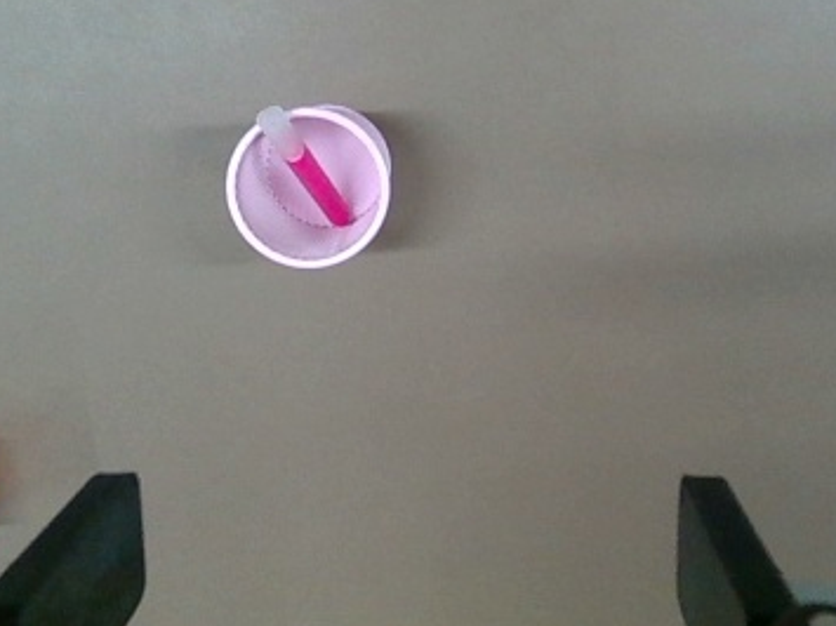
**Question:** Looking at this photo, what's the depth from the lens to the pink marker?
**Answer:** 487 mm

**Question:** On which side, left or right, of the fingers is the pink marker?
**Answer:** Left

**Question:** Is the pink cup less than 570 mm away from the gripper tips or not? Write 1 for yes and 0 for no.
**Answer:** 1

